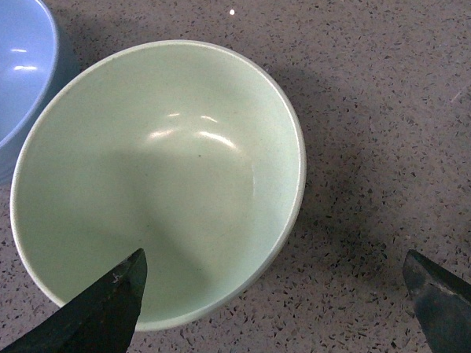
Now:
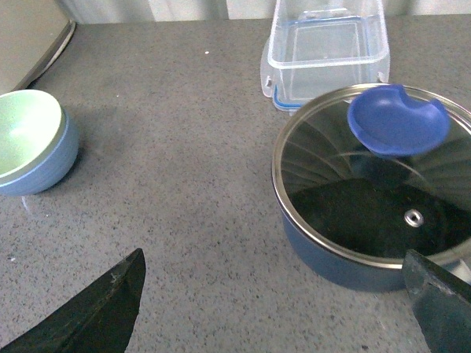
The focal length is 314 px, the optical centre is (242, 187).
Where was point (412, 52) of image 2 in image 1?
out of view
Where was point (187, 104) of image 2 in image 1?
[299, 7]
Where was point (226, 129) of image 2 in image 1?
[391, 73]
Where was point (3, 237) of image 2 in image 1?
out of view
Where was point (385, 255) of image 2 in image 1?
out of view
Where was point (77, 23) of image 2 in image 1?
out of view
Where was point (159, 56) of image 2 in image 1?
out of view
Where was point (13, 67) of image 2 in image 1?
out of view
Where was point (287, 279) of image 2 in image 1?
out of view
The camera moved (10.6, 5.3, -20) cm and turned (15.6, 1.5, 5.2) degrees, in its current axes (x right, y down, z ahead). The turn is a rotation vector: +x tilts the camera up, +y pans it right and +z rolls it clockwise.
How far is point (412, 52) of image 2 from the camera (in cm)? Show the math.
Same point in image 1: out of view, so can't triangulate
Depth by eye ≈ 43.9 cm
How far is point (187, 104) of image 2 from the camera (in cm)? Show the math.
Same point in image 1: (299, 7)
Lens distortion: small
Without the rotation = (299, 7) rotated by (-15.6, -1.5, -5.2) degrees = (274, 104)
Parallax in x = 274 − 187 = 87 px
Pixels from centre = 274 − 242 = 32 px
Depth = (focal length × move right − pixels from centre × move ahead) ÷ parallax = (314 × 10.6 − 32 × (-20)) ÷ 87 = (3328.4 − (-640)) ÷ 87 = 3968.4 ÷ 87 = 45.6 cm
